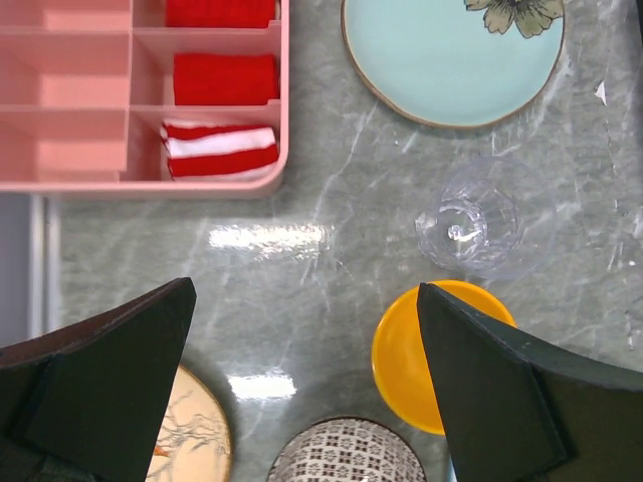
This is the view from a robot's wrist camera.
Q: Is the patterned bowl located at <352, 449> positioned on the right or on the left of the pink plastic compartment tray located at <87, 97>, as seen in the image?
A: Right.
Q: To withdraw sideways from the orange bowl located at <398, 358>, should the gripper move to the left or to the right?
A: Left.
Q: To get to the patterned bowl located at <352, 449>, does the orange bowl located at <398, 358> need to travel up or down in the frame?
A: Down.
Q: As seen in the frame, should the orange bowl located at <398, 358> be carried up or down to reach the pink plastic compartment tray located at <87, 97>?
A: Up.
